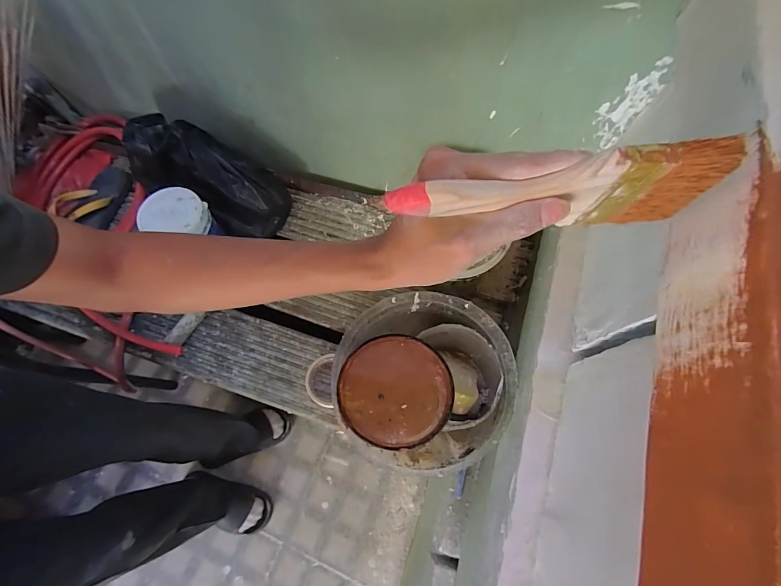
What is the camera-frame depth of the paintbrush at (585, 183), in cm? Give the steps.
Edge pixels: (384, 199), (742, 163)
True size across the line of sight ≈ 21.3 cm
Apparent size = √((742 − 384)² + (199 − 163)²) = 360 px
Focal length ≈ 370 px
Distance from the camera = focal length × true size ÷ apparent size = 370 × 21.3 ÷ 360 = 21.9 cm
